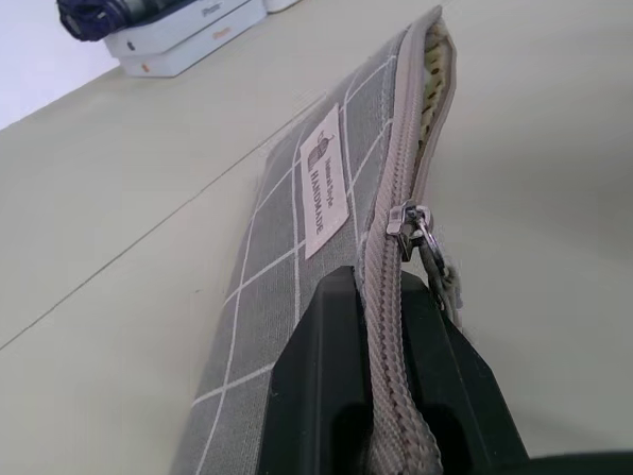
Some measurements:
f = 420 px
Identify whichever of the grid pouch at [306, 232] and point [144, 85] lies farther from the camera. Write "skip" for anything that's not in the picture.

point [144, 85]

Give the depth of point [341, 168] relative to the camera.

~13.4 cm

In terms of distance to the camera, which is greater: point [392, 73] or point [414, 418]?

point [392, 73]

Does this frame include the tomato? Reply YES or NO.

NO

